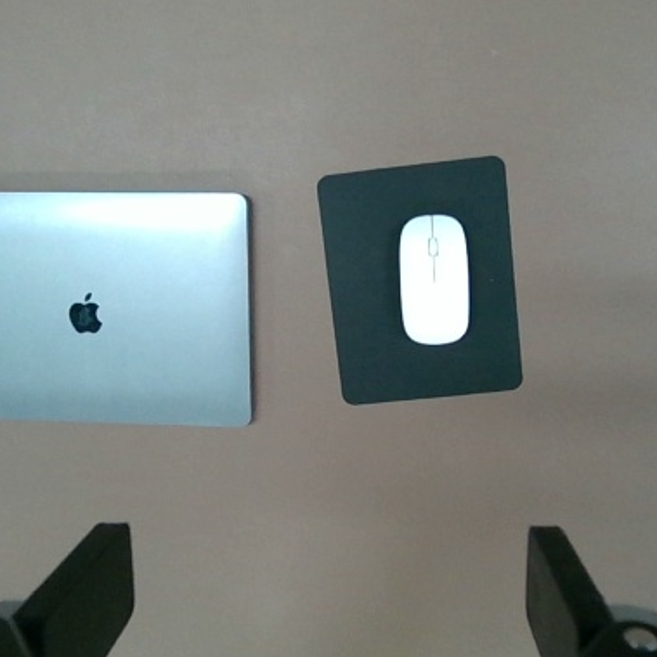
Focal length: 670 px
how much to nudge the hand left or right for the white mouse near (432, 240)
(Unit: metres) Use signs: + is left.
-0.062
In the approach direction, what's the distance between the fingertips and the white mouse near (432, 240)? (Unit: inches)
16.5
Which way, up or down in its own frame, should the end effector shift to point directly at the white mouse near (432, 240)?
up
